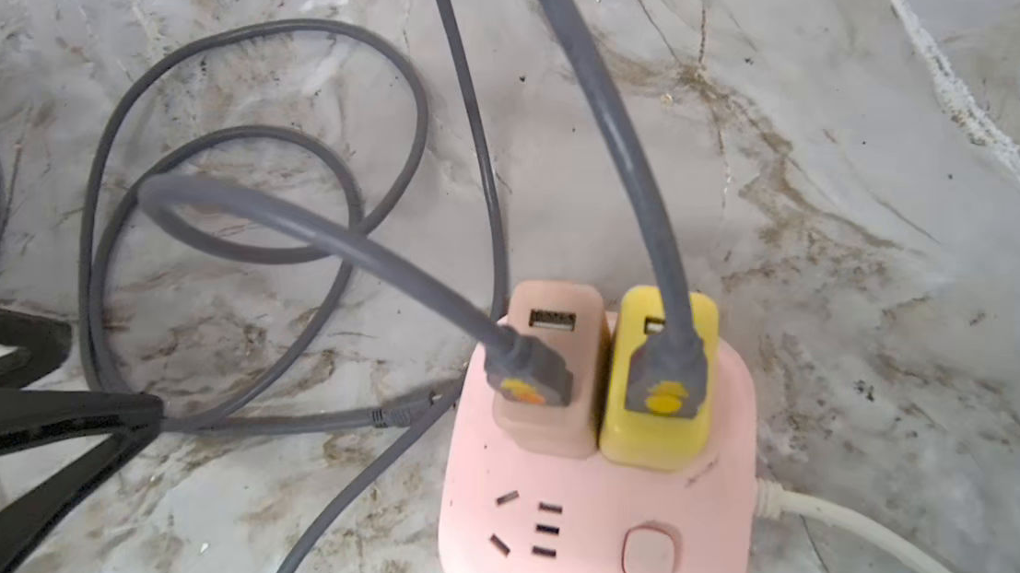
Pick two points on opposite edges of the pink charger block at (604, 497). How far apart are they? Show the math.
Physical size ≈ 9.8 cm
Edge pixels: (442, 497), (755, 497)
Apparent size = 755 - 442 = 313 px
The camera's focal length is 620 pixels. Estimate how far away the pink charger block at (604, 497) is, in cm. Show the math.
Distance from the camera = focal length * physical size / apparent size = 620 * 9.8 / 313 = 19.4 cm
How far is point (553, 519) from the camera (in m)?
0.196
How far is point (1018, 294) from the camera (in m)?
0.224
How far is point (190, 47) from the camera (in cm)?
30.7
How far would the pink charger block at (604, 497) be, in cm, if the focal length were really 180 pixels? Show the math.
Distance from the camera = focal length * physical size / apparent size = 180 * 9.8 / 313 = 5.6 cm
